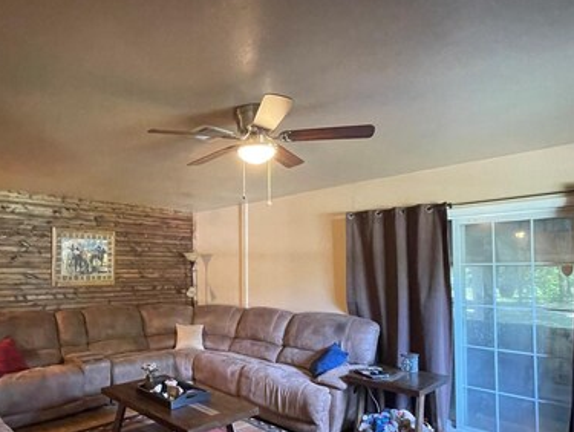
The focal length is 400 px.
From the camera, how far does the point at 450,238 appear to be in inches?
154

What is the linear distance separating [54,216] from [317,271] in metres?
3.31

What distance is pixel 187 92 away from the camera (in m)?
2.10

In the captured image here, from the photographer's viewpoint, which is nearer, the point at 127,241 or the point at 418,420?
the point at 418,420

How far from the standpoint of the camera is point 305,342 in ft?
13.7

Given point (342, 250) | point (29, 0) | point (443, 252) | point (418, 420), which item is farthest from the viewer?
point (342, 250)

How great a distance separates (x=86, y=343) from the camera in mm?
4194

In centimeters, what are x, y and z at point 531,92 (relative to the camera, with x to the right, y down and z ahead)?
(125, -62, 249)

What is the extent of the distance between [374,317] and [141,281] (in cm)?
328

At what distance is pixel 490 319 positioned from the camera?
12.4ft

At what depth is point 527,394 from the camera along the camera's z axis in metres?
3.53

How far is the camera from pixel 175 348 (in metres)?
4.69

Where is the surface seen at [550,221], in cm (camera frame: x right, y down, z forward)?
(200, 9, 359)

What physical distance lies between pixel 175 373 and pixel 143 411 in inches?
68.3

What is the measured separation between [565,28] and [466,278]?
2458mm

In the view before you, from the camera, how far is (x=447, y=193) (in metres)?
3.92

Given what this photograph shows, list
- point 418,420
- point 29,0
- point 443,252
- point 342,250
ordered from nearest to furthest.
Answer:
point 29,0 → point 418,420 → point 443,252 → point 342,250

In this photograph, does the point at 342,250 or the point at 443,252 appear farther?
the point at 342,250

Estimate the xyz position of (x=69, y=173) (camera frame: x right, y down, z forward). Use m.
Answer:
(-2.14, -0.41, 3.60)

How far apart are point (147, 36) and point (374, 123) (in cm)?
158

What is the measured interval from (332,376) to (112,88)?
2.85 meters

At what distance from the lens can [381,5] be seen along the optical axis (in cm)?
159

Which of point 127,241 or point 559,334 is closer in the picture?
point 559,334
